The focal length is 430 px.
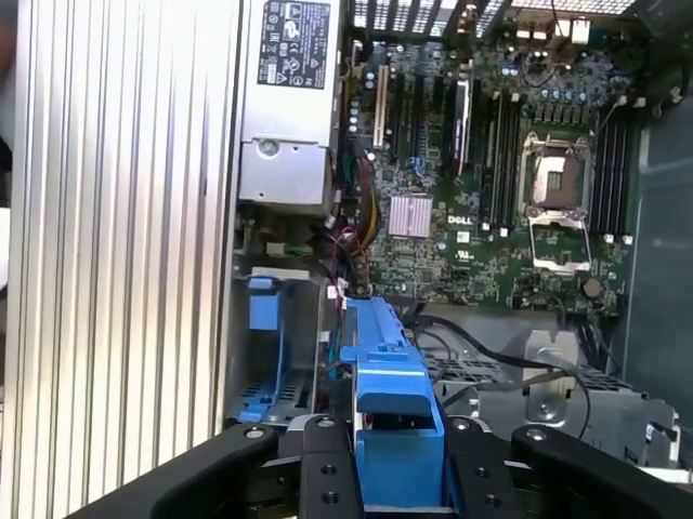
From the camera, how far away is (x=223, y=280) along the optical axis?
1.043ft

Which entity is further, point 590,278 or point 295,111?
point 590,278

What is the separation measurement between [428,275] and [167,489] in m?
0.407

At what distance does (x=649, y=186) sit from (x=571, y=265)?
0.408 feet

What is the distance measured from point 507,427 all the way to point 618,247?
0.791ft

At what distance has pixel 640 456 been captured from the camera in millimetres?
364

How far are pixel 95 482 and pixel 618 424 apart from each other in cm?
56.4

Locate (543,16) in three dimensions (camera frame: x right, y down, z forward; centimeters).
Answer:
(20.0, -25.3, 43.1)

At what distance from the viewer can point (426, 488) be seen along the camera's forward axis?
3.84 inches

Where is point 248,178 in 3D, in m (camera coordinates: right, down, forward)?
(-0.075, -0.062, 0.317)

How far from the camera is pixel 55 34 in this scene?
18.86 inches

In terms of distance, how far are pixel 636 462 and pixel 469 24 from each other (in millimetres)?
428

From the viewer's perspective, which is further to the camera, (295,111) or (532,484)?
(295,111)

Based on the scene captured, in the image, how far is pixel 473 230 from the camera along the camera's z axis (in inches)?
18.28

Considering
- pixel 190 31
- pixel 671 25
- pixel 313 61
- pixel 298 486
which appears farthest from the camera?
pixel 190 31

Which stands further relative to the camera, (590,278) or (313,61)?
(590,278)

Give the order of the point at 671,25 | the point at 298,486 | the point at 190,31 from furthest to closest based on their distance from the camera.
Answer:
the point at 190,31, the point at 671,25, the point at 298,486

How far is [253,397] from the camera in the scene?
0.368 metres

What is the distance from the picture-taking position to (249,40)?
1.025 ft

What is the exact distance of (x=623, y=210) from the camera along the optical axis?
18.14 inches

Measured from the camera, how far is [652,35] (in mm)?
435

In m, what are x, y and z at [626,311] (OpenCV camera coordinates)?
(0.308, 0.055, 0.466)

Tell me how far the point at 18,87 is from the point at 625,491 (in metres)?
0.638
